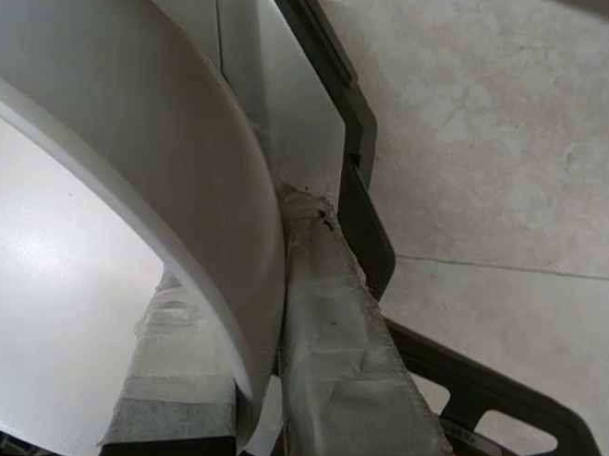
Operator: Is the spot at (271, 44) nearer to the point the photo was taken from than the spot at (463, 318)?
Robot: Yes.
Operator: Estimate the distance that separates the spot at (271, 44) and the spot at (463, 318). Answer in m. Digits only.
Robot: 0.48
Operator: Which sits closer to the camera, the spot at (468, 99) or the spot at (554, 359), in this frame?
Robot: spot at (468, 99)
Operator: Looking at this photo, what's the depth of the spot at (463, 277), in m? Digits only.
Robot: 0.76
